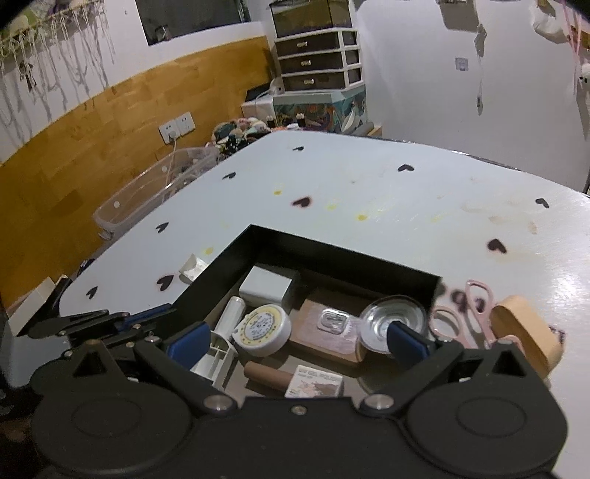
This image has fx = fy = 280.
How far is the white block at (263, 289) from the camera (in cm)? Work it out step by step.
True span ≈ 3.9 cm
Opposite edges: (257, 306), (270, 271)
Span in pixels = √((270 - 257)² + (306 - 271)²) = 37 px
Depth = focal length × true span / span in pixels = 280 × 3.9 / 37 = 29.5 cm
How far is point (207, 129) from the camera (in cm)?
114.8
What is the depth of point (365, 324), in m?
0.219
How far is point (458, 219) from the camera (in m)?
0.331
